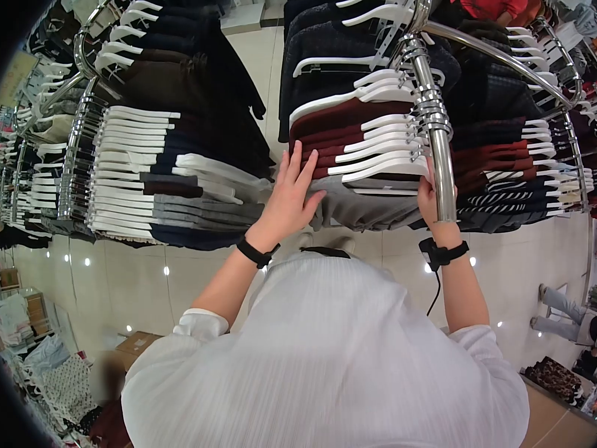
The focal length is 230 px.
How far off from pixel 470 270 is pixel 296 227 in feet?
1.132

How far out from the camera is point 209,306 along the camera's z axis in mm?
375

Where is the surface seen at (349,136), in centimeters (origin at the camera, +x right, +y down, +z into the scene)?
(9.0, -15.9, 38.7)

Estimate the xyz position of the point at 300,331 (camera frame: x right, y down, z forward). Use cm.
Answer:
(0.0, 11.3, 22.2)

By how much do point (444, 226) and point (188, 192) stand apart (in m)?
0.541

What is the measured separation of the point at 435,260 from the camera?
1.335 ft

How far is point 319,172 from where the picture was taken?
0.402 m

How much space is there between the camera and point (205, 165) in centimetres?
50.2

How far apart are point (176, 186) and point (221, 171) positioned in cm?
14.6

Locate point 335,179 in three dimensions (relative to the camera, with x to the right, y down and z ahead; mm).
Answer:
(64, -78, 398)

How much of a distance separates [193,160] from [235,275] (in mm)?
277

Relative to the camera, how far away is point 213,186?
1.821 ft

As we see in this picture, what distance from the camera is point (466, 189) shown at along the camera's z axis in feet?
1.795

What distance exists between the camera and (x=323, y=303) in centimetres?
28.1

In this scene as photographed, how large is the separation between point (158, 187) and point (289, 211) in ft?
0.975

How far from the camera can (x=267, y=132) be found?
4.988 feet

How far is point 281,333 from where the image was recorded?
21.7cm
